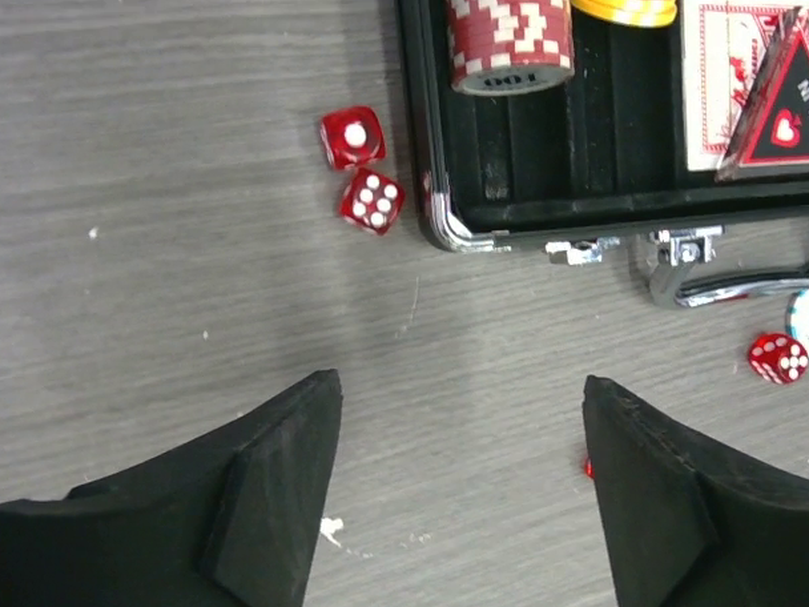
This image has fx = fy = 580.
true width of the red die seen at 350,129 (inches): 0.7
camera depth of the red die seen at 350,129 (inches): 7.2
